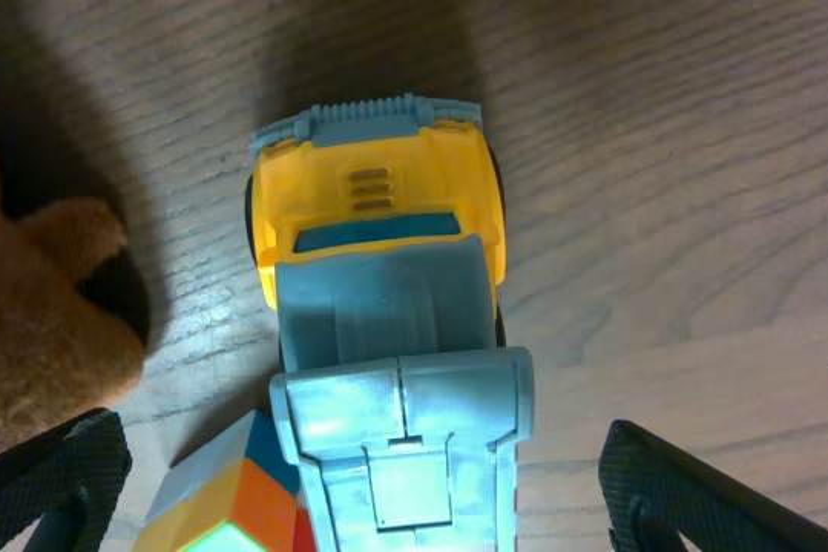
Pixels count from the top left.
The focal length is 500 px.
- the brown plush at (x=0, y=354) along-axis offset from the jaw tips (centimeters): 2
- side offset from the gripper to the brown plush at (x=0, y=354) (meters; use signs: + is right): -0.08
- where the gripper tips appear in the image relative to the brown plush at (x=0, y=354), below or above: below
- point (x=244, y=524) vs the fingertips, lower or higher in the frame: lower
